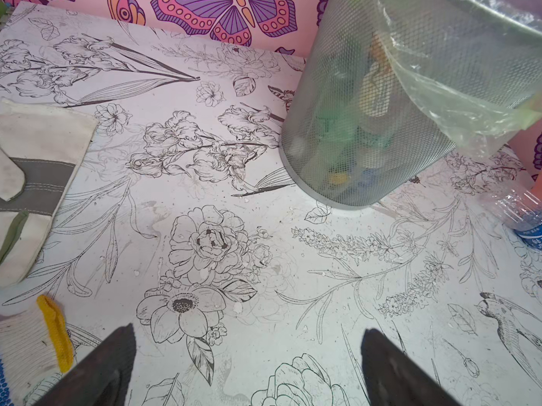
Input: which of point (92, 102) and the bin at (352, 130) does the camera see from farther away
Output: Point (92, 102).
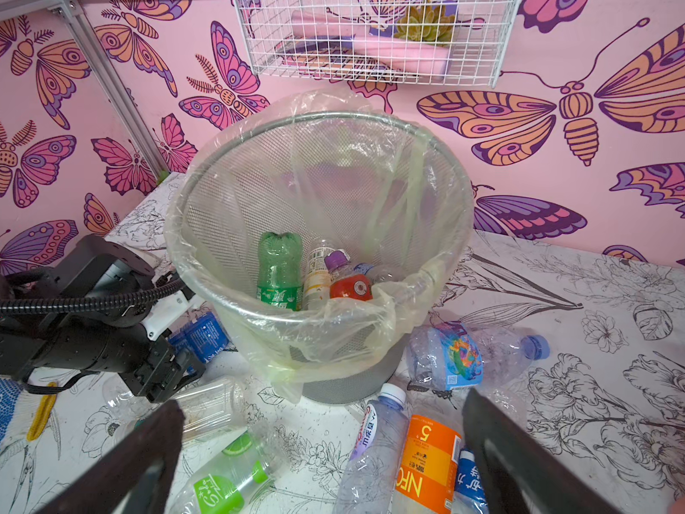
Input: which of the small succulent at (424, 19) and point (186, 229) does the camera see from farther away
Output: The small succulent at (424, 19).
